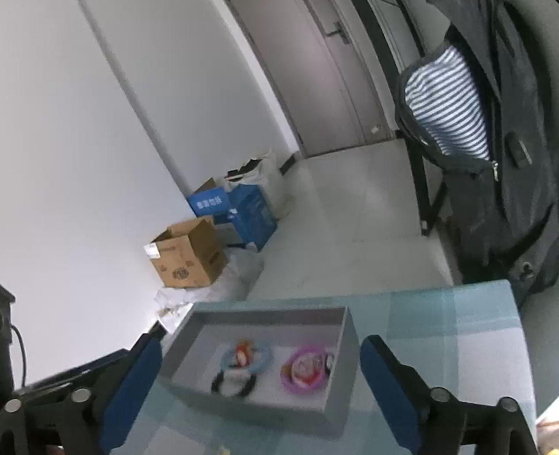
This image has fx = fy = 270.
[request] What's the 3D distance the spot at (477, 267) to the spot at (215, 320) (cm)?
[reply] around 35.7 cm
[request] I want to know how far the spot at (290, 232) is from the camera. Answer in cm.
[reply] around 141.4 cm
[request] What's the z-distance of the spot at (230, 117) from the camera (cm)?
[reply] around 178.1 cm
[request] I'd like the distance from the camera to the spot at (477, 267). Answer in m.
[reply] around 0.309 m
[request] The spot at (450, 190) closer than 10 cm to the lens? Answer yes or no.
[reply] no
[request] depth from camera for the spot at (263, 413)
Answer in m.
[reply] around 0.169 m
